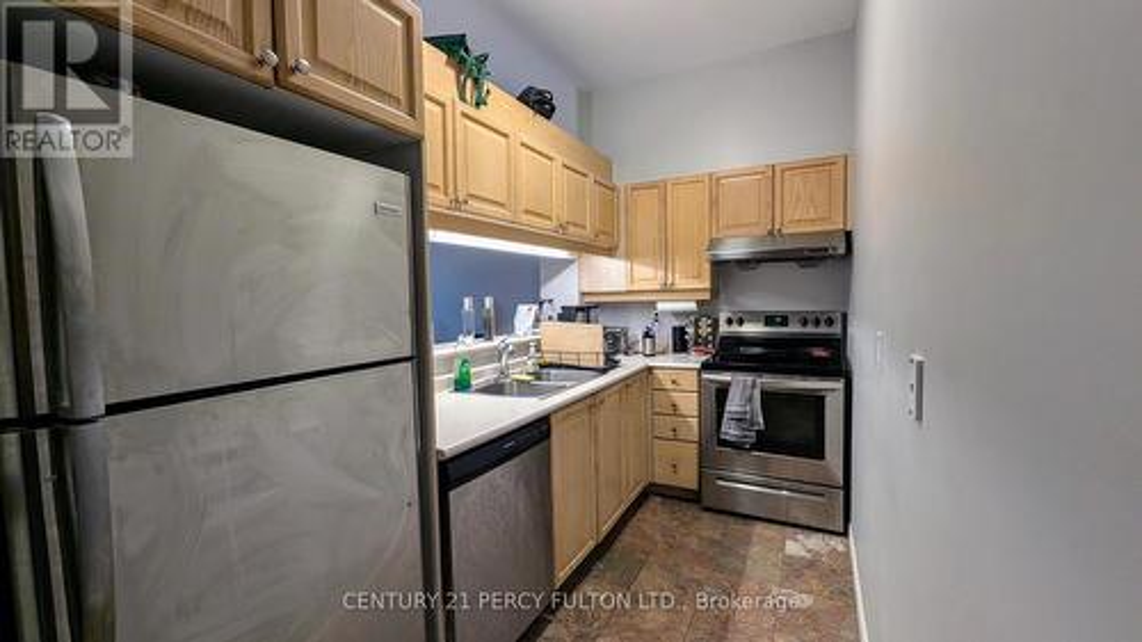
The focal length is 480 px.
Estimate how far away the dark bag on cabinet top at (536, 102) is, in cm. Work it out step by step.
Endpoints: (521, 90), (555, 113)
Physical size: about 22.4 cm
Size in the image = sqrt((555 - 521)^2 + (113 - 90)^2) = 41 px
Depth = focal length * physical size / size in the image = 480 * 22.4 / 41 = 262.2 cm
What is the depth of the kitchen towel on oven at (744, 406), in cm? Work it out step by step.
Endpoints: (752, 376), (738, 445)
Physical size: about 40.0 cm
Size in the image = sqrt((752 - 738)^2 + (445 - 376)^2) = 70 px
Depth = focal length * physical size / size in the image = 480 * 40.0 / 70 = 274.3 cm
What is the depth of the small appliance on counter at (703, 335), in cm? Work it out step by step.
Endpoints: (705, 315), (704, 355)
Physical size: about 29.9 cm
Size in the image = sqrt((705 - 704)^2 + (355 - 315)^2) = 40 px
Depth = focal length * physical size / size in the image = 480 * 29.9 / 40 = 358.8 cm
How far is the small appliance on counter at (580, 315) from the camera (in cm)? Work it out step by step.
Endpoints: (557, 314), (597, 314)
Physical size: about 29.9 cm
Size in the image = 597 - 557 = 40 px
Depth = focal length * physical size / size in the image = 480 * 29.9 / 40 = 358.8 cm
